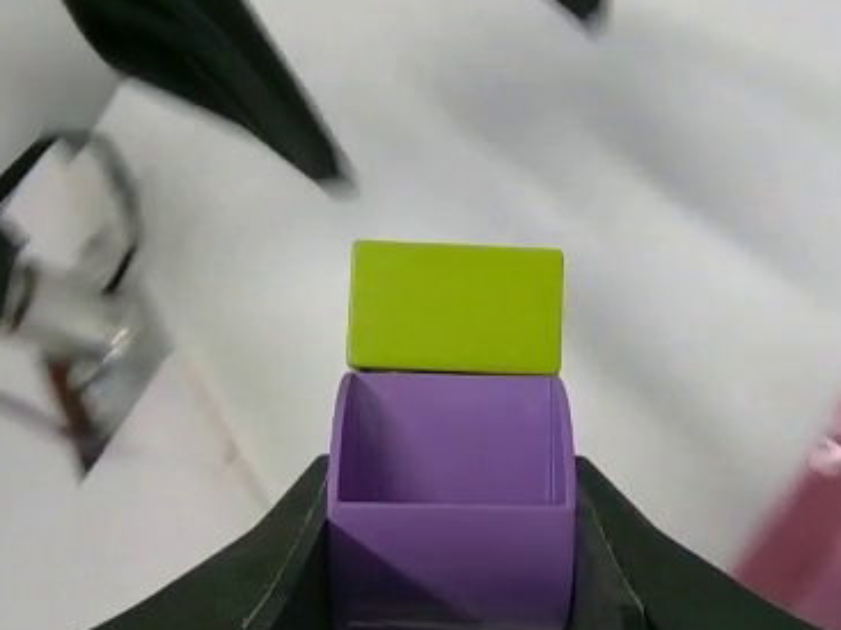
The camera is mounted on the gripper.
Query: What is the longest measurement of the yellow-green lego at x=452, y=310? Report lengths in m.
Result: 0.031
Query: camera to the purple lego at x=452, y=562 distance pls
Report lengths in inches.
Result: 4.6
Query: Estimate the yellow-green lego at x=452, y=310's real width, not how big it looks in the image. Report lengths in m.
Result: 0.019
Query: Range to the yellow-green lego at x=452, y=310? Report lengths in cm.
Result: 13.3
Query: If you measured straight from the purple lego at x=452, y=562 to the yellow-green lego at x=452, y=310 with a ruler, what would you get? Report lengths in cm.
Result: 3.7
